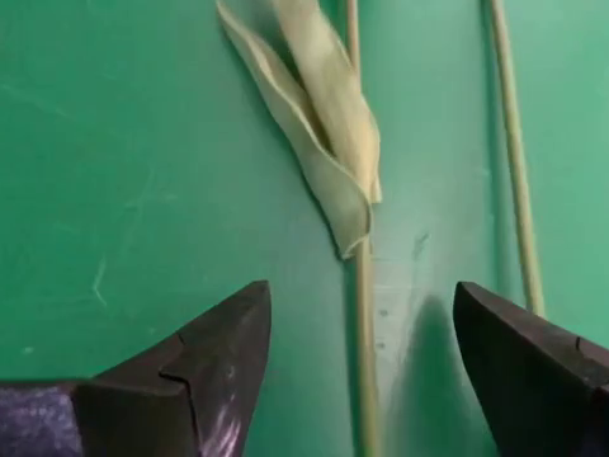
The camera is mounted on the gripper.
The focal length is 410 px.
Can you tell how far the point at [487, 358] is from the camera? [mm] It's roughly 84 mm from the lens.
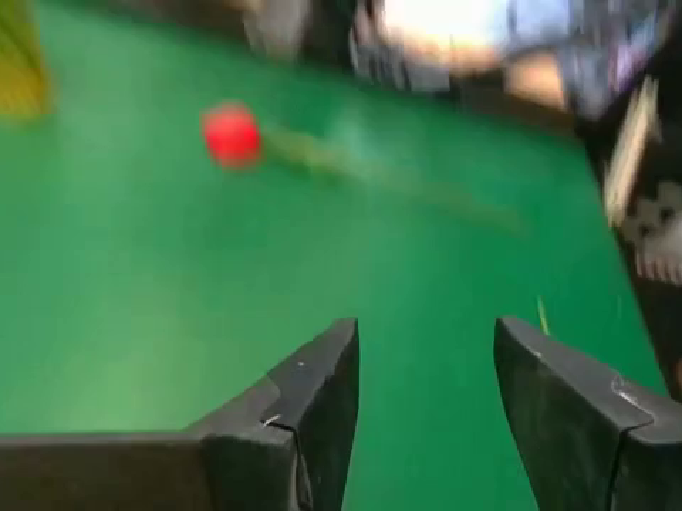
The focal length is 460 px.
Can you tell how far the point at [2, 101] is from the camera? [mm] It's roughly 375 mm from the lens.
